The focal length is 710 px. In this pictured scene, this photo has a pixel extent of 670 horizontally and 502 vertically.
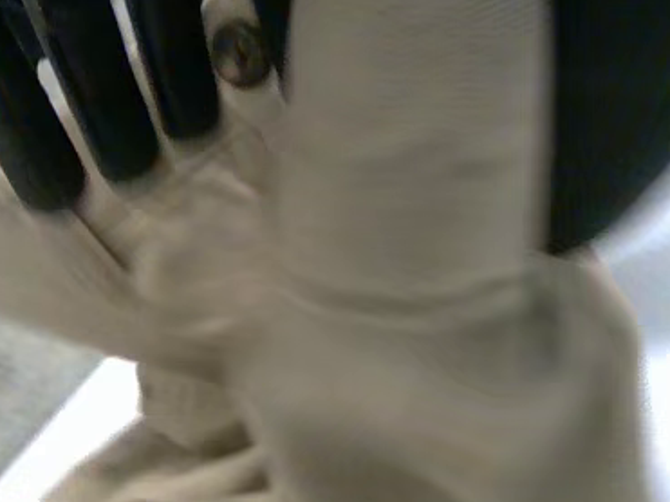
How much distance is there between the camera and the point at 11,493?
57.9 cm

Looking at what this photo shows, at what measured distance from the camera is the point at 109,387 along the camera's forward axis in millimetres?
636

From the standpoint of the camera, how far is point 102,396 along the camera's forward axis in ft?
2.077

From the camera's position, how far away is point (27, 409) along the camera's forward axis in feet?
2.212

